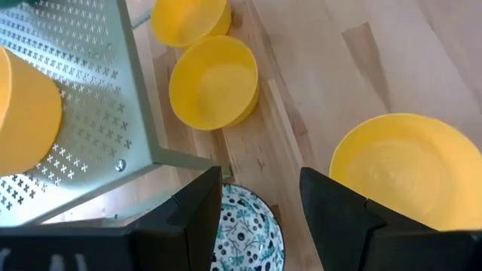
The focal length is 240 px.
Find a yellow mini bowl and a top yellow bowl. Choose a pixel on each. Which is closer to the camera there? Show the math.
Yellow mini bowl: at (213, 86), depth ≈ 34.3 cm
Top yellow bowl: at (186, 19), depth ≈ 38.7 cm
Comparison: 34.3 < 38.7
Closer: yellow mini bowl
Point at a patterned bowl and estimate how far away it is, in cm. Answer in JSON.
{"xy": [250, 244], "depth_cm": 28.2}
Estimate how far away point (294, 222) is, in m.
0.28
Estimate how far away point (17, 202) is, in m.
0.22
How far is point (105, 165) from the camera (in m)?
0.19
